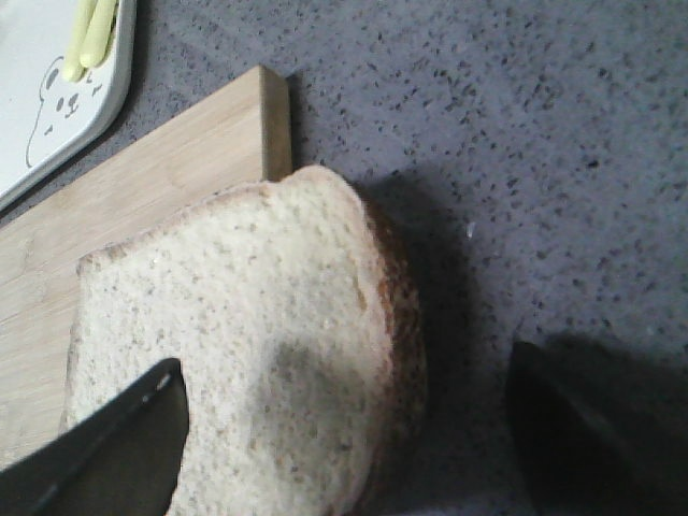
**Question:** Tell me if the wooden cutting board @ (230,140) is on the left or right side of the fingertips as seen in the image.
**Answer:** Left.

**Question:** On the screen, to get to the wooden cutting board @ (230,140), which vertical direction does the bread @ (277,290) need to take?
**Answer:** Up.

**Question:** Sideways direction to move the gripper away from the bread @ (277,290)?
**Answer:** Right.

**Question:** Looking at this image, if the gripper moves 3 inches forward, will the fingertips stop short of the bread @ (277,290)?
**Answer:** No.

